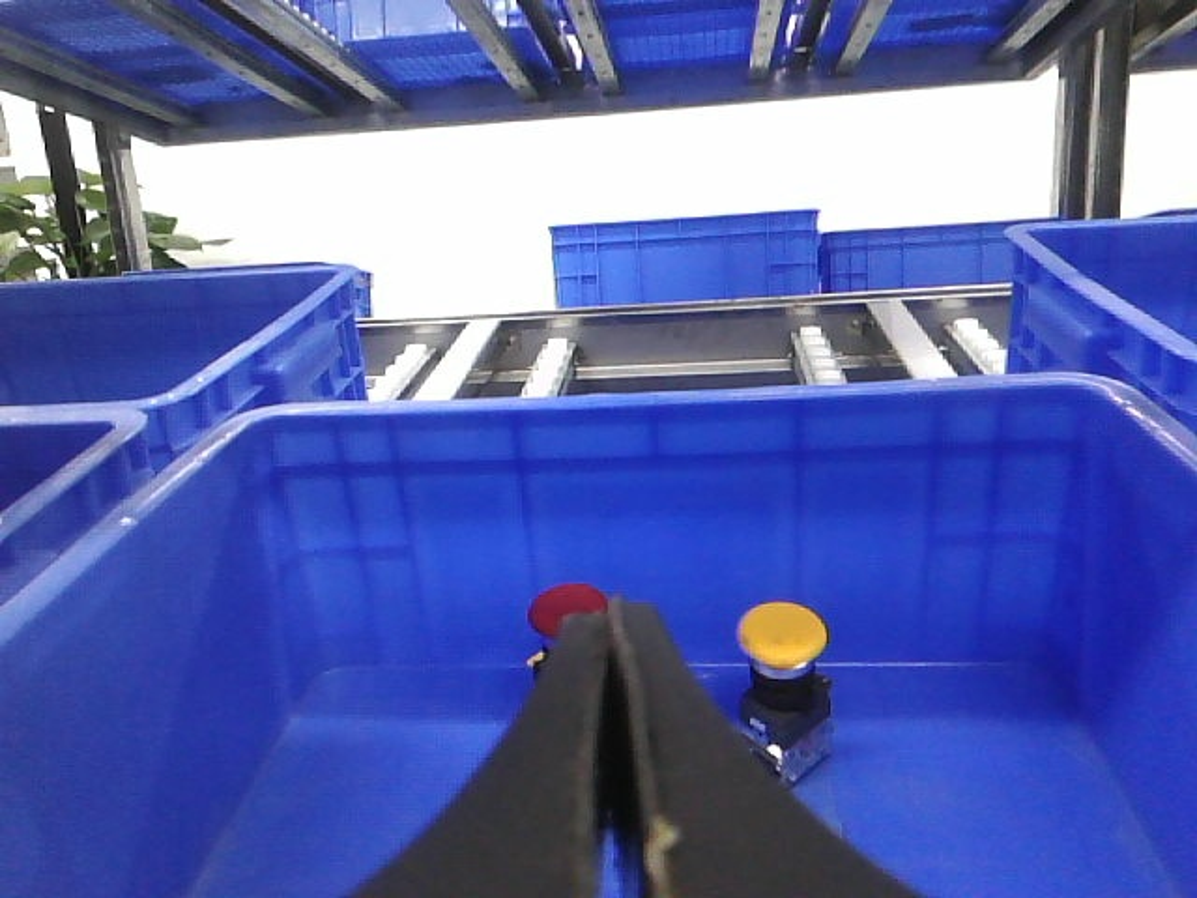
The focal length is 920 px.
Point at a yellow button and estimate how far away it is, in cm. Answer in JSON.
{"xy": [782, 635], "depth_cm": 40.4}
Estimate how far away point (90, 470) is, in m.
0.426
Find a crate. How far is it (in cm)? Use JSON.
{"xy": [247, 724], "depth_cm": 44.8}
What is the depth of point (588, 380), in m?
1.131
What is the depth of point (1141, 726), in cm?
39.0
